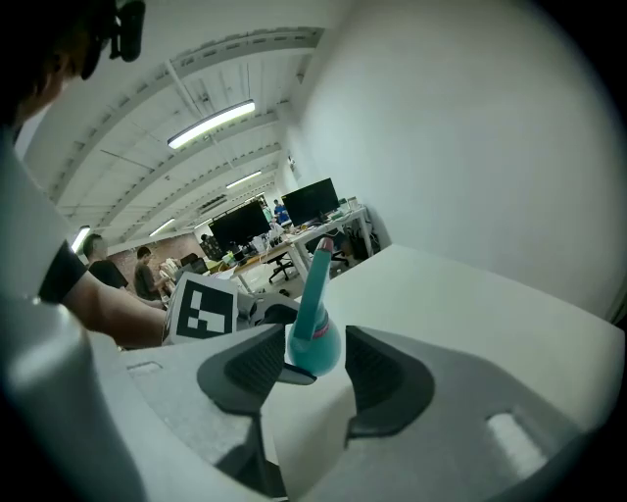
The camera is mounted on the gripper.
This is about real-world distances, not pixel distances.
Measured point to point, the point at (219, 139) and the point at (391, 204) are 3.0 meters apart.
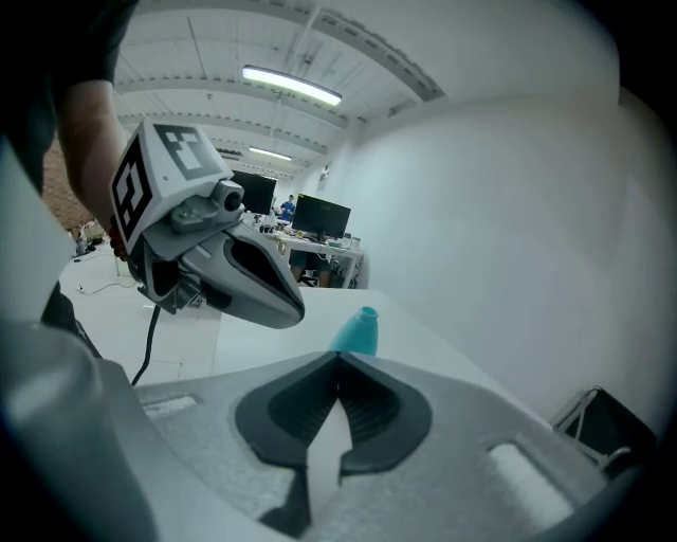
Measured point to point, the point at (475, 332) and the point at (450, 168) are 1.3 meters apart.
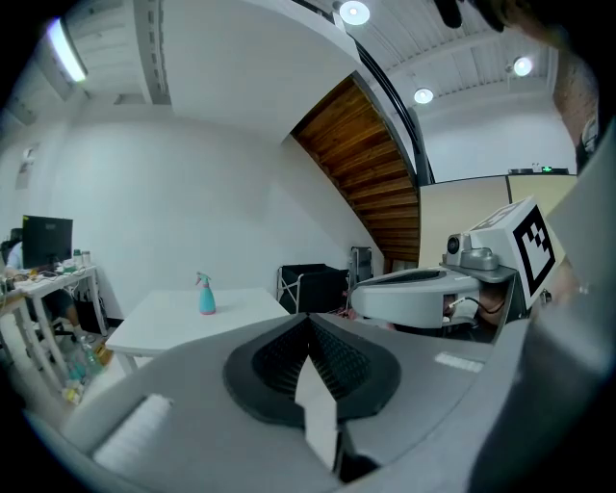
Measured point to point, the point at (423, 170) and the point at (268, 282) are 2.5 meters apart.
